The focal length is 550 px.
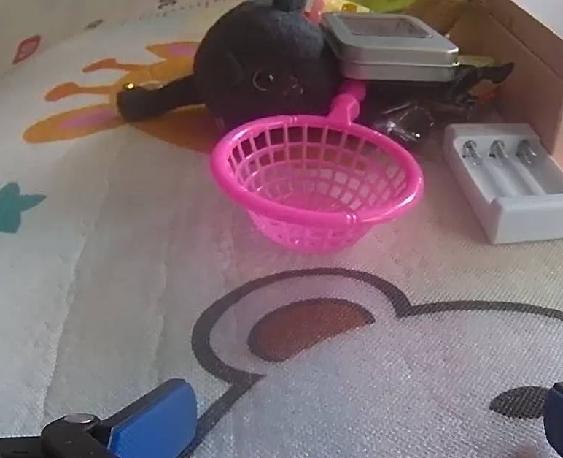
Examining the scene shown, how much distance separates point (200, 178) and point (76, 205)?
6.1 centimetres

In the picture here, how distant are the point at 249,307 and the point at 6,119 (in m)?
0.247

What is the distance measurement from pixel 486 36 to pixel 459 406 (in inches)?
9.58

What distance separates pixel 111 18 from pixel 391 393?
0.619 meters

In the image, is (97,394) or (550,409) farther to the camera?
(97,394)

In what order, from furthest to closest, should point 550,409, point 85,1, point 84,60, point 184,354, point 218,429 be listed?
point 85,1 > point 84,60 > point 184,354 > point 218,429 > point 550,409

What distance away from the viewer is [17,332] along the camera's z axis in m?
0.185

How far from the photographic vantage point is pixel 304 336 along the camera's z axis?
17.9 centimetres

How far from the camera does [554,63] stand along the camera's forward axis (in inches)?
8.91

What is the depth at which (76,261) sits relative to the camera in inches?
8.54

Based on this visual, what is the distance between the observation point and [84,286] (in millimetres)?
205

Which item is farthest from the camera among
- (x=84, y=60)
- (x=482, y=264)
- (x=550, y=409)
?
(x=84, y=60)

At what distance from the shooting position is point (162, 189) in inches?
10.05

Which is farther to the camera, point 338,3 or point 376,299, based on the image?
point 338,3

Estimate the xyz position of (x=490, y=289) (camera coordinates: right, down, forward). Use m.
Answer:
(0.077, 0.022, 0.190)

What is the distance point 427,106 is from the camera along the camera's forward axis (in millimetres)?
260

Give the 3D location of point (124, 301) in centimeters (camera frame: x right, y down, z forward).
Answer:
(-5.9, 2.6, 19.7)

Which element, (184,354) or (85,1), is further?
(85,1)

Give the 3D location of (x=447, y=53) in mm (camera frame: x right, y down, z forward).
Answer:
(77, -85, 244)

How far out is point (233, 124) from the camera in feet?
0.884

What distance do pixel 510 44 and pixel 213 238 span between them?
0.194 meters

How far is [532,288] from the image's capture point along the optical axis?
0.618 feet

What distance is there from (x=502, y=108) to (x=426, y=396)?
0.659 feet
